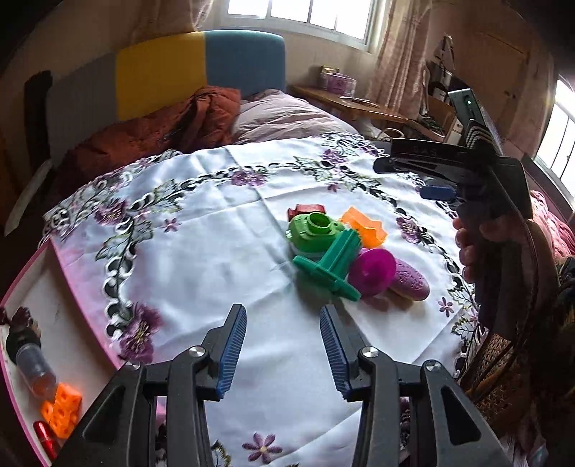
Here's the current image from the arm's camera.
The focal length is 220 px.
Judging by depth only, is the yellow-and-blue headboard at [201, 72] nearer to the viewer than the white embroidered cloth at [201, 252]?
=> no
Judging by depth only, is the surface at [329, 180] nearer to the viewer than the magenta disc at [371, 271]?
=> no
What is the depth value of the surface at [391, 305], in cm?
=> 22.0 centimeters
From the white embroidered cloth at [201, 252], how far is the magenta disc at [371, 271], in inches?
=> 7.3 inches
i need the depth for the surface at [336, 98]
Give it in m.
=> 0.928 meters
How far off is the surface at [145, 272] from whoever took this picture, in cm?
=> 21.0 centimeters
